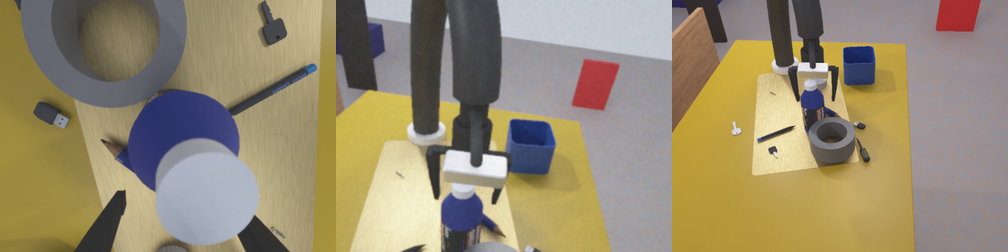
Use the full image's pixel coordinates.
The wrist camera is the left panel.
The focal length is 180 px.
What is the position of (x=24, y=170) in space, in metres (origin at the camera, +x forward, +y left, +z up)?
(0.197, 0.158, -0.049)

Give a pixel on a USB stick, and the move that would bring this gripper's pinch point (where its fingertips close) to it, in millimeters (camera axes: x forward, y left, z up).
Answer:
[51,114], offset (4, 120, 78)

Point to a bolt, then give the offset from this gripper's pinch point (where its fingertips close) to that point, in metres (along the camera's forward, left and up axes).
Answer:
(277, 233), offset (0.059, -0.137, -0.071)

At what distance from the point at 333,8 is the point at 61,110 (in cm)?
29.4

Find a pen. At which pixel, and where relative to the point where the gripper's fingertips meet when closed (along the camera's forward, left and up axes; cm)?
[273, 89], offset (1.3, -10.3, 10.5)

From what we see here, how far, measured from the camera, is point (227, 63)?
18.5 cm

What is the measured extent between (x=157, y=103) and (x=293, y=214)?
0.831 feet

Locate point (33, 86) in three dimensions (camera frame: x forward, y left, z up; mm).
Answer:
(179, 134, 39)

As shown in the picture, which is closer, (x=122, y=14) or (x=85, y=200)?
(x=122, y=14)

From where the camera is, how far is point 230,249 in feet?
0.778

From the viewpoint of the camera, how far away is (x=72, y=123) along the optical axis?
7.46 inches

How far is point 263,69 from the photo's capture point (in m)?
0.188

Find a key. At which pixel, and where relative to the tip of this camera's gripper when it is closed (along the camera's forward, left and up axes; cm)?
[272,27], offset (0.4, -9.8, 16.5)

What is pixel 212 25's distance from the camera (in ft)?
0.578

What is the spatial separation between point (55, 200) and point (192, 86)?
0.202 meters

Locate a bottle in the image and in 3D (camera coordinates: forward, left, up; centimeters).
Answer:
(193, 169), at (4.9, -0.7, -1.2)

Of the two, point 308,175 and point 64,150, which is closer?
point 64,150

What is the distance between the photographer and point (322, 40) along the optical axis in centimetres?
18.6

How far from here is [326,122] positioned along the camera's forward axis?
206 millimetres

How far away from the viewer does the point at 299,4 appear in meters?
0.177

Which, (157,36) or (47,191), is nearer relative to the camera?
(157,36)

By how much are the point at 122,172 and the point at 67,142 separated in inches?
2.67
